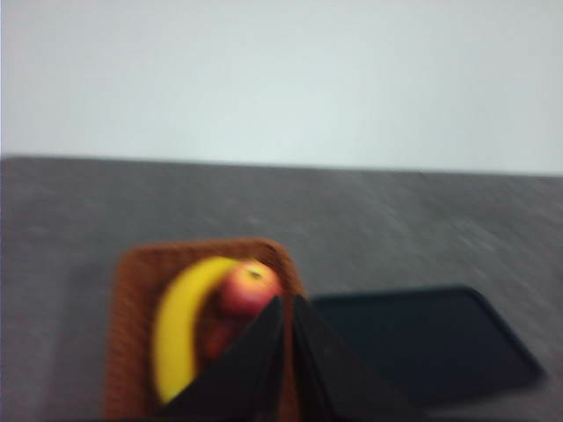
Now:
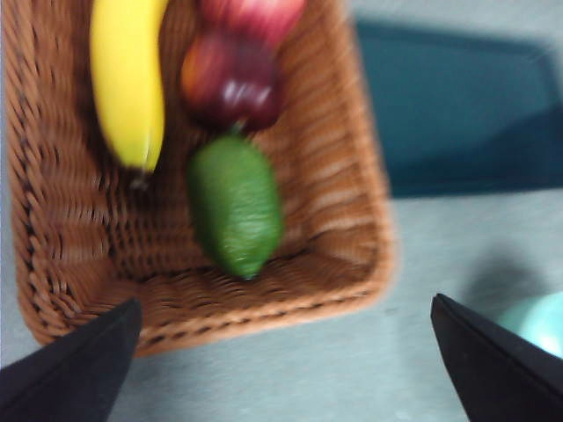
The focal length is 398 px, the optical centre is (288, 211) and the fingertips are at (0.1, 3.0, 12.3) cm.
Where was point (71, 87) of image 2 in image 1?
[139, 371]
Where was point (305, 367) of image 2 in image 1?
out of view
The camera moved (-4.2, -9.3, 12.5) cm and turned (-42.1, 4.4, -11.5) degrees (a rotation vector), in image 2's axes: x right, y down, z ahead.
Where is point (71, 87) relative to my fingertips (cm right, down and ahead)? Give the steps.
Same point in image 1: (139, 371)
Lens distortion: small
Corrected for the turn = (139, 371) rotated by (42.1, -4.4, 11.5) degrees = (100, 27)
Parallax in y = 27 − 87 = -60 px
Pixels from centre = 27 − 211 = -184 px
Depth = (focal length × move down − pixels from centre × move ahead) / parallax = (398 × (-9.3) − (-184) × 12.5) / (-60) = (-3701.4 − (-2300)) / (-60) = -1401.4 / (-60) = 23.4 cm
Right of the camera = (x − centre x) × depth / focal length = (71 − 288) × 23.4 / 398 = -12.8 cm
Down from the camera = (y − centre y) × depth / focal length = (87 − 211) × 23.4 / 398 = -7.3 cm
From the fingertips = (right, down, depth) − fingertips = (-12.8, -7.3, 23.4) − (0.1, 3.0, 12.3) = (-12.9, -10.3, 11.1) cm
Is that point where the fingertips would close? no
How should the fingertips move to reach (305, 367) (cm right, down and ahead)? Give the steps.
Same point in image 1: out of view, so can't triangulate
Depth ≈ 27.4 cm
Right of the camera = (x − centre x) × depth / focal length = (305 − 288) × 27.4 / 398 = 1.2 cm
Down from the camera = (y − centre y) × depth / focal length = (367 − 211) × 27.4 / 398 = 10.7 cm
From the fingertips = (right, down, depth) − fingertips = (1.2, 10.7, 27.4) − (0.1, 3.0, 12.3) = (1.1, 7.7, 15.1) cm
Is that point where the fingertips would close? no
